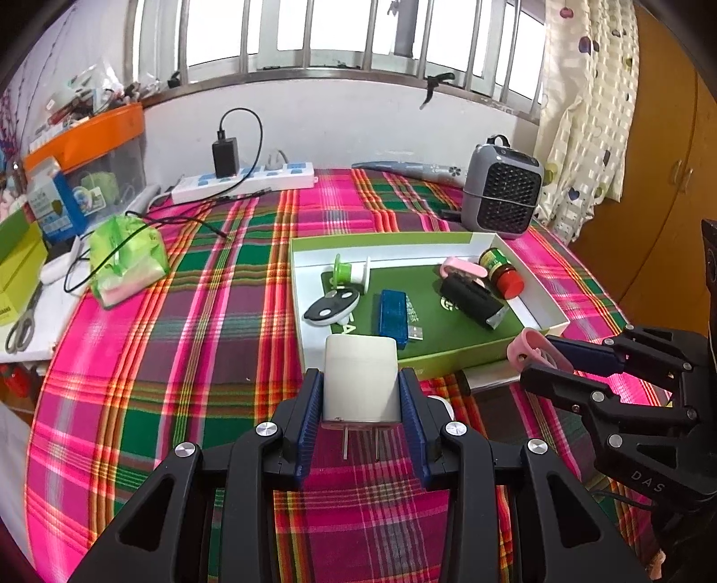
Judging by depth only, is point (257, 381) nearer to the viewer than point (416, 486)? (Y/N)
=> N
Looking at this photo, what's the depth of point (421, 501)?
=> Its depth is about 13 centimeters.
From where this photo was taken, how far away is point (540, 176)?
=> It's about 29 centimeters away.
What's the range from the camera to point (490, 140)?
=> The depth is 31 centimeters.
